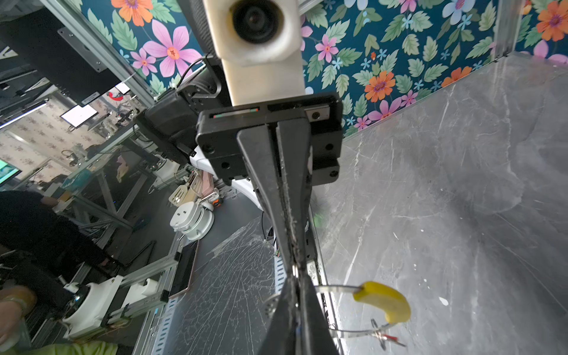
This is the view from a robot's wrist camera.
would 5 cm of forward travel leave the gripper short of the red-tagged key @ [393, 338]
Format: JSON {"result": true}
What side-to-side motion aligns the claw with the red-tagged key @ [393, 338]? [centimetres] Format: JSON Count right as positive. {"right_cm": 15.5}
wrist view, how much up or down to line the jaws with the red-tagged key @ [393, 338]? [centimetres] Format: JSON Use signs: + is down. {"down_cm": 28.3}
